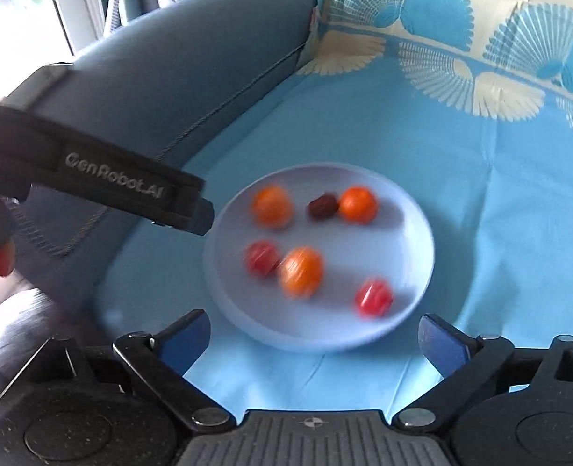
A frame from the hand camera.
Operator: Does the surface at (351, 385) or the surface at (93, 315) sit farther from the camera?
Robot: surface at (93, 315)
Operator: Please compute the straight-line distance between the surface at (198, 257) and the surface at (351, 385). In centimeters, please. Roughly is fine. Just the number.
Robot: 17
Operator: which is nearer, the surface at (533, 408) or the surface at (198, 257)
Robot: surface at (533, 408)
Operator: What's the as-the-crow-flies distance from the surface at (125, 219) to the surface at (78, 75) in centimeters? Roughly is fine. Just the number.
Robot: 16
Operator: Guess how far the surface at (78, 75) is from the lens. In centimeters, please. Roughly is fine. Just the number.
Robot: 29
Operator: I want to know how far the surface at (125, 219) is from the camera. In centimeters, please. Roughly is fine. Just the number.
Robot: 34
Operator: Could you estimate how far the surface at (381, 337) is from the camera in centimeters? Roughly is fine. Just the number.
Robot: 26
